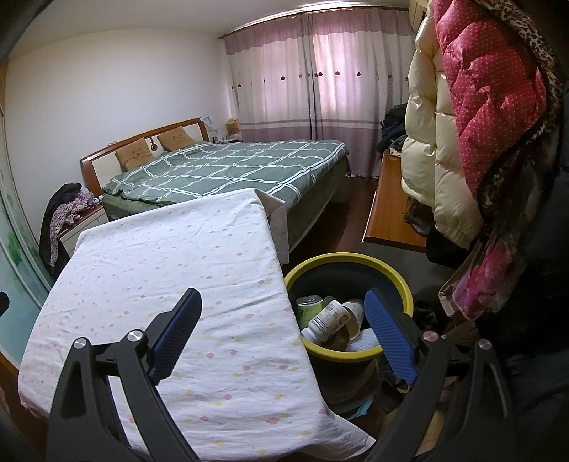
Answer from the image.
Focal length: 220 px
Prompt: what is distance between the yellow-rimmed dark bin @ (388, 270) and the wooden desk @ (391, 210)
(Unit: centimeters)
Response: 54.7 cm

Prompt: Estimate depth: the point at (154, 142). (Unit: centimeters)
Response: 228.7 cm

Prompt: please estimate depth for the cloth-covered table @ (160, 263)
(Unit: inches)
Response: 15.3 in

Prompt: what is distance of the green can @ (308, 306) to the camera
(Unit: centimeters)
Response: 37.0 cm

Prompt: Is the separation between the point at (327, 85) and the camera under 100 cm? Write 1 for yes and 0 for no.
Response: 0

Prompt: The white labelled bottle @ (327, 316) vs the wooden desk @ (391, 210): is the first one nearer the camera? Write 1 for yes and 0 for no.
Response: 1

